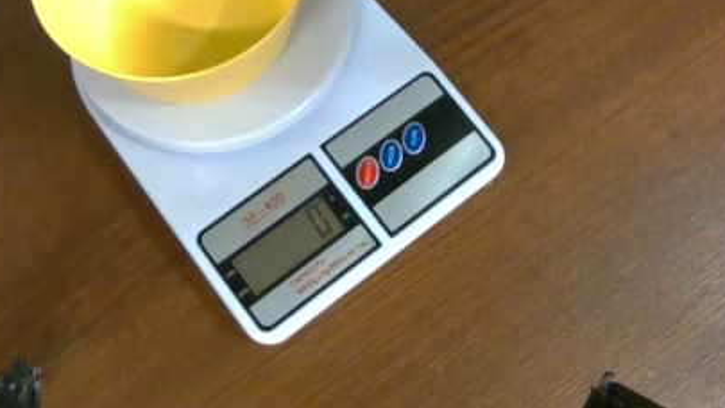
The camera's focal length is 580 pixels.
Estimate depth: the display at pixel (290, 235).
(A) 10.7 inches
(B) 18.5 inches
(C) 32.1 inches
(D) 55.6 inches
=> A
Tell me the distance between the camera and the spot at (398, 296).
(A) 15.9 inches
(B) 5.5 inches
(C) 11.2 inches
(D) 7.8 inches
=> C
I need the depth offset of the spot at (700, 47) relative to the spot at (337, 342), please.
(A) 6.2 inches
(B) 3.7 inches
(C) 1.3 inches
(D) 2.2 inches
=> D
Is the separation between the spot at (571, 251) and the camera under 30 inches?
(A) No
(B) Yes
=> B
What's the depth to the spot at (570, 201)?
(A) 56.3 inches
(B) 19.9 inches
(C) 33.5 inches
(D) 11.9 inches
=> D
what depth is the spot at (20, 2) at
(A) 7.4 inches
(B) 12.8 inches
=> B
